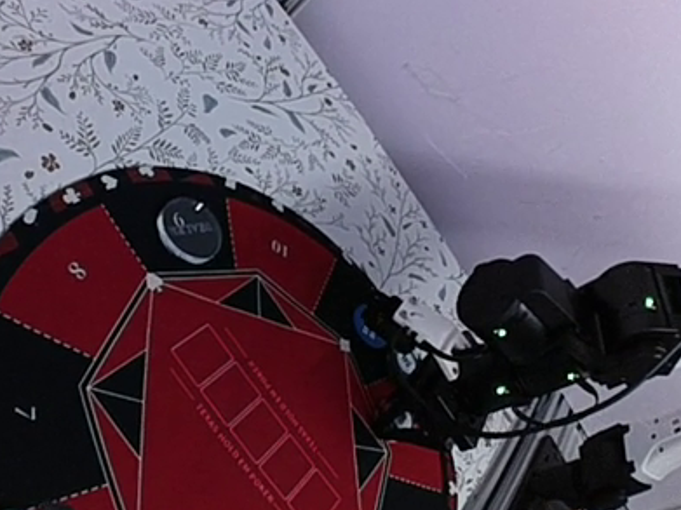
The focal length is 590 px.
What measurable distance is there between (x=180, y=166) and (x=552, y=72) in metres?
0.504

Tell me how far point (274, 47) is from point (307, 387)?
46.7 cm

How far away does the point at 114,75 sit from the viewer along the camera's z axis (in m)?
0.524

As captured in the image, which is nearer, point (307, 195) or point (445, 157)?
point (307, 195)

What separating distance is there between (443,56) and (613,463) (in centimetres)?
57.6

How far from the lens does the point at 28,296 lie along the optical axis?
0.364m

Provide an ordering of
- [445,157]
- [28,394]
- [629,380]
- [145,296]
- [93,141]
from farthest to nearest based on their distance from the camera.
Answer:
[445,157] → [93,141] → [145,296] → [629,380] → [28,394]

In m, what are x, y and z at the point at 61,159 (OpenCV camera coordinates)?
(-0.223, -0.077, 0.437)

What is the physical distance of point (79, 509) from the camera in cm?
32.1

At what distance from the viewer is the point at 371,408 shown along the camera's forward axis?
55.0 cm

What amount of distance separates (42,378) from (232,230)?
0.235 m

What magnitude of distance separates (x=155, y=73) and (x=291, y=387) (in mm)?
339

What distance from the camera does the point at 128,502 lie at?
0.346 metres

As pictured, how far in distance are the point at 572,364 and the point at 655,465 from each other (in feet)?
0.839

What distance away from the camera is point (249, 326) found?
1.625 ft

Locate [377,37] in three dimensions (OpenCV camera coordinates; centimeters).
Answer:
(5.7, -32.3, 84.4)

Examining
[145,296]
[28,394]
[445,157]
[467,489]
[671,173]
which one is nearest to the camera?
[28,394]

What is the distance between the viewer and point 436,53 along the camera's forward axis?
80.7cm

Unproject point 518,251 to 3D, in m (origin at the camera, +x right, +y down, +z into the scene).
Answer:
(0.255, -0.004, 0.830)

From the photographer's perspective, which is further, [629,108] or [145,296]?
[629,108]

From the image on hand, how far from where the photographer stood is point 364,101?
0.883m

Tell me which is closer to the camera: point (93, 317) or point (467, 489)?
point (93, 317)

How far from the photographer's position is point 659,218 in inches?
28.18
